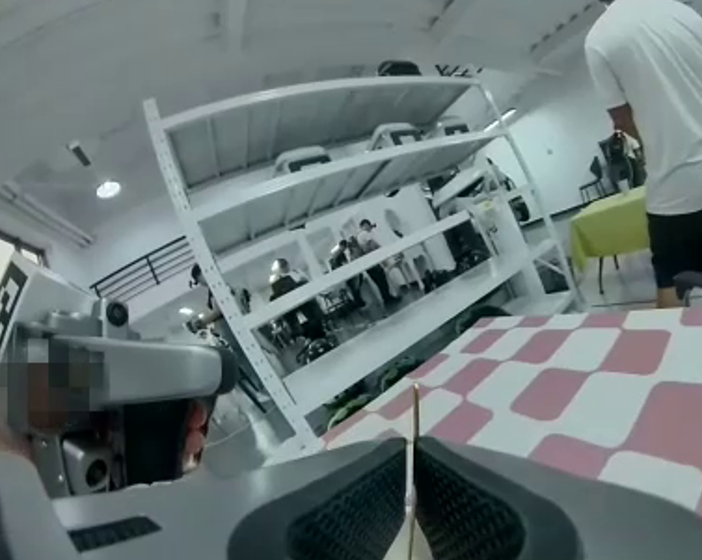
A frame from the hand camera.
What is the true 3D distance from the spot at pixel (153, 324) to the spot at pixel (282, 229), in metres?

6.7

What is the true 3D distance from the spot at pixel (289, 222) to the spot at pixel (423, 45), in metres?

2.3

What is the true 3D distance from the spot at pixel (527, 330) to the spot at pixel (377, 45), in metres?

2.7

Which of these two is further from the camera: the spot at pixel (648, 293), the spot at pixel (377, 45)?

spot at pixel (377, 45)

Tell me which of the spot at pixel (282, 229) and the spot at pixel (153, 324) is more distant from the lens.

spot at pixel (153, 324)

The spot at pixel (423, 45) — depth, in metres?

2.3

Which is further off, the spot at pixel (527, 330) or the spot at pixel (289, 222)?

spot at pixel (289, 222)

